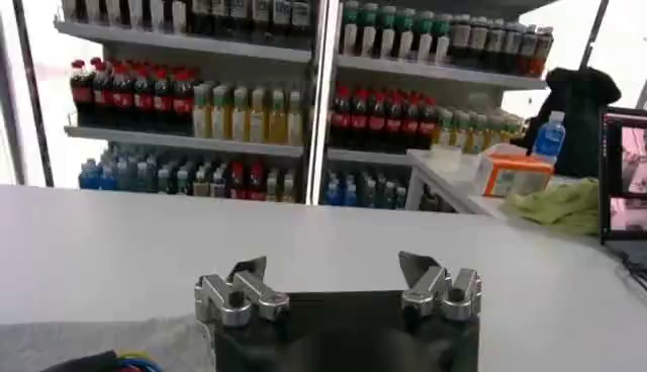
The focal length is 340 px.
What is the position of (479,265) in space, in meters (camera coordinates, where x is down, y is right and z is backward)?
(0.106, 0.221, -0.484)

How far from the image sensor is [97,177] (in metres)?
1.309

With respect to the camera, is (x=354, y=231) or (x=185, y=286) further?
(x=354, y=231)

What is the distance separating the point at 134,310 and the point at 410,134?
1230mm

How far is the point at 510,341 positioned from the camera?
1.132 ft

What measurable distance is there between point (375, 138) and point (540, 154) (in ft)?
2.029

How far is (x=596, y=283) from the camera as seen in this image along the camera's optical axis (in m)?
0.474

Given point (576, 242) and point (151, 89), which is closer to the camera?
point (576, 242)

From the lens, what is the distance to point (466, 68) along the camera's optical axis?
1.338 meters

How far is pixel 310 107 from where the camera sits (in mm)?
1192

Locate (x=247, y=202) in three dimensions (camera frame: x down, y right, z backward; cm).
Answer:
(1.8, -14.3, -59.7)

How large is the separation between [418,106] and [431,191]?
0.372m

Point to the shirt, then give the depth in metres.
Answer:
(91, 344), 0.280 metres

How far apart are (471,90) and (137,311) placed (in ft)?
5.686

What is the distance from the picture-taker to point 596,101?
118.0 centimetres

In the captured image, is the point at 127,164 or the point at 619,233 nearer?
the point at 619,233

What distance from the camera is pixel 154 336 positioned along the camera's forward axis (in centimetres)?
29.7

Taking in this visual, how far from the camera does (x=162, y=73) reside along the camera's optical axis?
123.4cm
